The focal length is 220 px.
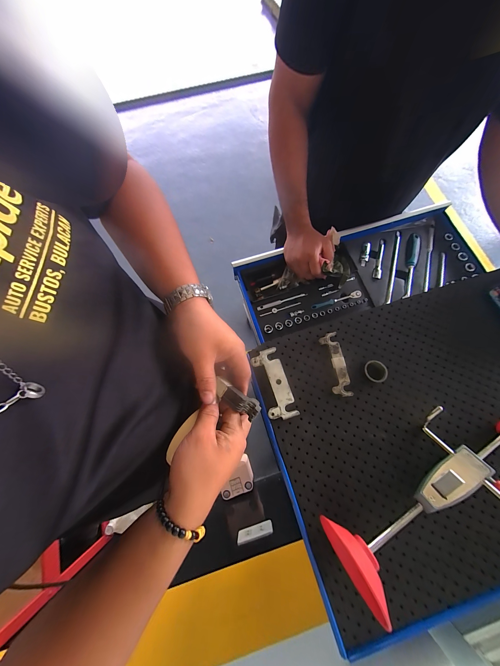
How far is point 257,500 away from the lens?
1.00 metres

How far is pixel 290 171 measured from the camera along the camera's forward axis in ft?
1.53

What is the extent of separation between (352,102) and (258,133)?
1846 millimetres

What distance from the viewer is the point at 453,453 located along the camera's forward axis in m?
0.35

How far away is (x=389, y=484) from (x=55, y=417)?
1.532ft

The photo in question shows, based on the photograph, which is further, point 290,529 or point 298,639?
point 290,529

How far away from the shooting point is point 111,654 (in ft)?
0.59

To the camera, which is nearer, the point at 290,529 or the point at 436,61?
the point at 436,61

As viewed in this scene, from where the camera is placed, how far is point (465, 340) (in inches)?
17.02

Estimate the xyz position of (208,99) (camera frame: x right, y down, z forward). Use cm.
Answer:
(-37.6, -211.6, 200.8)

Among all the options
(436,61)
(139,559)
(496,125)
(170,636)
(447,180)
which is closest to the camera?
(139,559)

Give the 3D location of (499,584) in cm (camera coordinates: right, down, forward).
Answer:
(37.2, 37.5, 33.0)

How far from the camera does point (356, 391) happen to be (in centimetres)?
40.8

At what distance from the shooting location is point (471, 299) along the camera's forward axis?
45.0 cm

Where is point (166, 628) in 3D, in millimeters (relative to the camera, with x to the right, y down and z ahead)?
(-184, 654, 489)

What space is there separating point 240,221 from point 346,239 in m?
1.41

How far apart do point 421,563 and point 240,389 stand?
1.294 ft

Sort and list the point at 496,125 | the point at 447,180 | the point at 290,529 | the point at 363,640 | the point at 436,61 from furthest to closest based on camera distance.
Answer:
1. the point at 447,180
2. the point at 290,529
3. the point at 496,125
4. the point at 436,61
5. the point at 363,640

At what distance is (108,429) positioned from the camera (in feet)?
0.68

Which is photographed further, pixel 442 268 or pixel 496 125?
pixel 442 268

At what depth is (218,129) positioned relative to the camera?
6.267 ft

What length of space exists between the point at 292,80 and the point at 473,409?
2.241 ft
